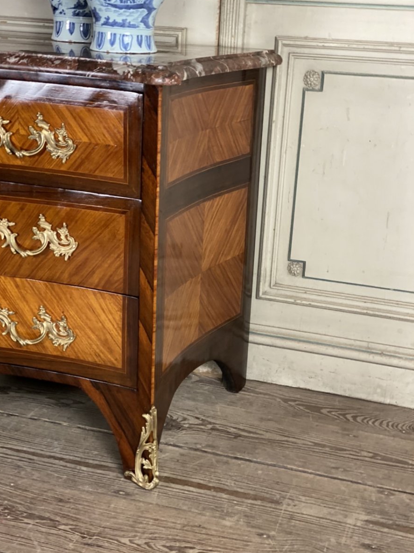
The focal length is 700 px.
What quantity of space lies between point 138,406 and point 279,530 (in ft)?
1.18

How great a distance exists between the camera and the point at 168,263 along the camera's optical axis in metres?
1.37

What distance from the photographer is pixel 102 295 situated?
1376 mm

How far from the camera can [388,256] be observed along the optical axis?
1.76 m

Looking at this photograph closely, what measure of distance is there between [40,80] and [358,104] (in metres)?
0.77

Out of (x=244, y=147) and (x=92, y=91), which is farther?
(x=244, y=147)

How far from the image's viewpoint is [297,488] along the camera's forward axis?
1449 millimetres

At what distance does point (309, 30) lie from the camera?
167 cm

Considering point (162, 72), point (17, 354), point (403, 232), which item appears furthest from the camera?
point (403, 232)

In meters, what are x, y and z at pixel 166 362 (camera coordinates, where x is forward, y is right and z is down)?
(1.43, -0.08, 0.17)

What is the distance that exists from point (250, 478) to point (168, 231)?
550mm

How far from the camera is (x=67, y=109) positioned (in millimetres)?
1275

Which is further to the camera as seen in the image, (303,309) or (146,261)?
(303,309)

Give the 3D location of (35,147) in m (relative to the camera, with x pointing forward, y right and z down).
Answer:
(1.32, -0.32, -0.24)

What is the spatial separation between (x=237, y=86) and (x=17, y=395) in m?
0.92

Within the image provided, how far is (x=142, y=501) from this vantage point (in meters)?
1.38

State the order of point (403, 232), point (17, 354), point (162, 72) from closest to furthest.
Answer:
point (162, 72), point (17, 354), point (403, 232)

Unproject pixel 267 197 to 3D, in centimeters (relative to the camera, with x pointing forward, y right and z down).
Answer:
(182, 16, -20)

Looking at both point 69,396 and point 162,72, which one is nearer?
point 162,72

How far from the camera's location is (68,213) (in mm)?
1339

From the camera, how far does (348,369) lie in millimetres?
1847

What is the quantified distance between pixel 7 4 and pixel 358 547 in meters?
1.58

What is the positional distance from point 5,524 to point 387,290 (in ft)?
3.42
